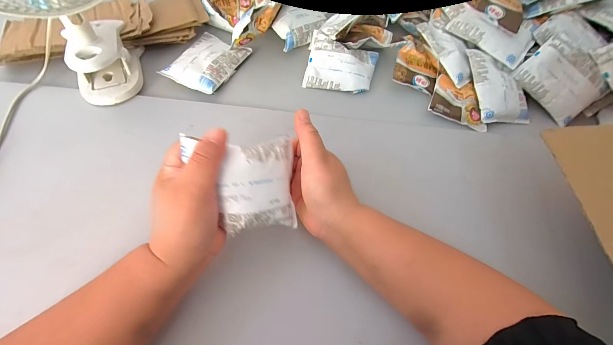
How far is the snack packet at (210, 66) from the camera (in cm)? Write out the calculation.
Opposite edges: (156, 72), (252, 50)
Physical span ~ 16.3 cm
Apparent span = sqrt((252 - 156)**2 + (72 - 50)**2) = 98 px
Focal length ~ 270 px
Distance = focal length * physical span / apparent span = 270 * 16.3 / 98 = 44.9 cm
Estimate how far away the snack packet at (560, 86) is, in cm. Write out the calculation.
Opposite edges: (536, 50), (588, 106)
Physical span ~ 12.2 cm
Apparent span = sqrt((588 - 536)**2 + (106 - 50)**2) = 76 px
Distance = focal length * physical span / apparent span = 270 * 12.2 / 76 = 43.3 cm
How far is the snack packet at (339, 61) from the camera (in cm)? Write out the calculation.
Opposite edges: (308, 58), (373, 75)
Physical span ~ 11.5 cm
Apparent span = sqrt((373 - 308)**2 + (75 - 58)**2) = 67 px
Distance = focal length * physical span / apparent span = 270 * 11.5 / 67 = 46.3 cm
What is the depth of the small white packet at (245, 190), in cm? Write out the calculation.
Opposite edges: (180, 157), (292, 157)
Physical span ~ 10.8 cm
Apparent span = 292 - 180 = 112 px
Distance = focal length * physical span / apparent span = 270 * 10.8 / 112 = 26.0 cm
